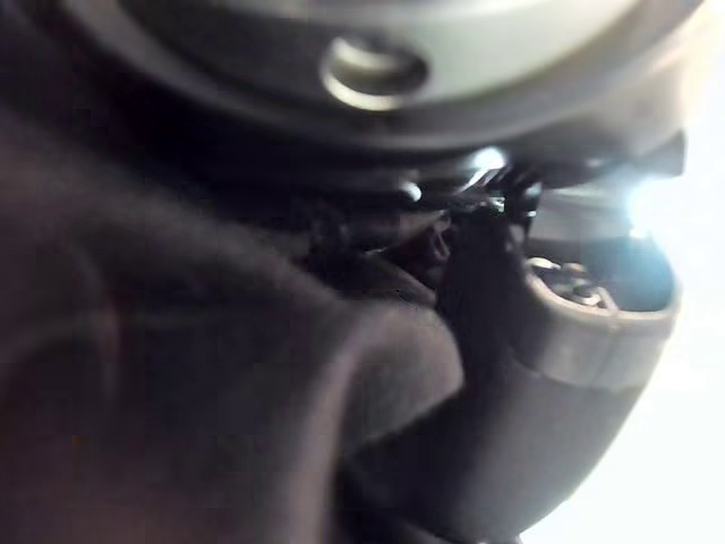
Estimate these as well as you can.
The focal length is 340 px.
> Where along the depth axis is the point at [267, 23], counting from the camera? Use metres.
Around 0.039 metres
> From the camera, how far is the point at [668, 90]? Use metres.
Around 0.041 metres
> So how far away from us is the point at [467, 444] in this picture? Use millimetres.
Around 79 millimetres
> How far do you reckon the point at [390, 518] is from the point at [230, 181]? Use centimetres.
Around 8.1 centimetres
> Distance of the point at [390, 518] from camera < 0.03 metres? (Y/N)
N
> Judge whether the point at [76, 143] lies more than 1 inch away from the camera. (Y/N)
Y
